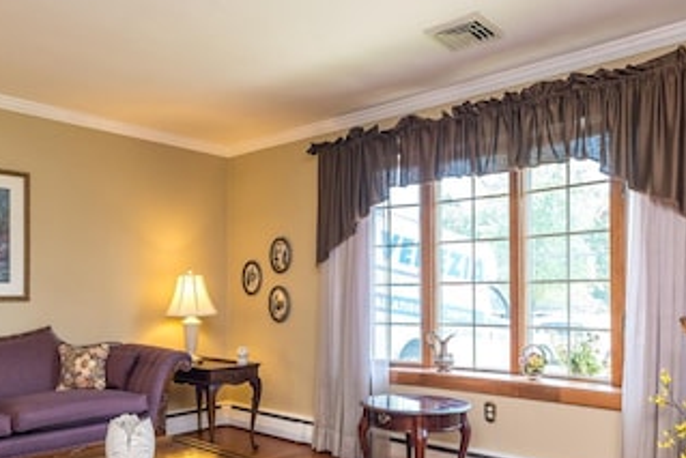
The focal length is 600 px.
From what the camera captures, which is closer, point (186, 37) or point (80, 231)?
point (186, 37)

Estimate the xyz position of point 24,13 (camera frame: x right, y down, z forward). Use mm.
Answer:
(-1598, -1063, 3066)

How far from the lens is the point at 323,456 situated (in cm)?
435

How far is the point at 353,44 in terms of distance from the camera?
3484mm

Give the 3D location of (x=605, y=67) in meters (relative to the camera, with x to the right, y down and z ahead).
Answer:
(1.48, -0.89, 3.51)

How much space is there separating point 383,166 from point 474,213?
0.73 metres

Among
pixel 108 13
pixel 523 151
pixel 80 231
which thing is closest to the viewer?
pixel 108 13

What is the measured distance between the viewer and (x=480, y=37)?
337 centimetres

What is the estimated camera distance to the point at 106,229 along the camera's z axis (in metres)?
4.77

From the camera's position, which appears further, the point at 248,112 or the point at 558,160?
the point at 248,112

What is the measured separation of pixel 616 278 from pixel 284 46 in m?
2.31

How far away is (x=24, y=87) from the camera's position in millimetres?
4087

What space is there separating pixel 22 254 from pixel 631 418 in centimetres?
412

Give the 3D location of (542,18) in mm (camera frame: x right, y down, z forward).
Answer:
(1014, -1057, 3183)

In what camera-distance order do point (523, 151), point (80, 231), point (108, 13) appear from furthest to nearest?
point (80, 231) → point (523, 151) → point (108, 13)

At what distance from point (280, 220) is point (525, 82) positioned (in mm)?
2293

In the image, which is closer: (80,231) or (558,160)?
(558,160)

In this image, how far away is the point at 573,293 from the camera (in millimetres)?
3622

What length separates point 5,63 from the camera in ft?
12.1

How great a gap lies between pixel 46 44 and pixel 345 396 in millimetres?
2972

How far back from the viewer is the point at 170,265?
5.16 meters

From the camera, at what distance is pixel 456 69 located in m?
3.87

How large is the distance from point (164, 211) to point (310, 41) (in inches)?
92.5
